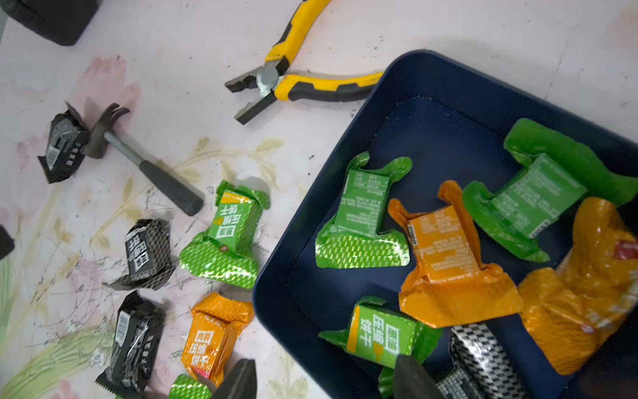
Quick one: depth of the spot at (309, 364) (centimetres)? 16.6 cm
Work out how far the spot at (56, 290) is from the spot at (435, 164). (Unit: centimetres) 42.1 cm
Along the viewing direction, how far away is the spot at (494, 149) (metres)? 0.196 m
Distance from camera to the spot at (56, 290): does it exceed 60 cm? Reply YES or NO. NO
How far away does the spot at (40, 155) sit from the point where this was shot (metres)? 0.361 m
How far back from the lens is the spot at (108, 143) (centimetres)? 32.3 cm
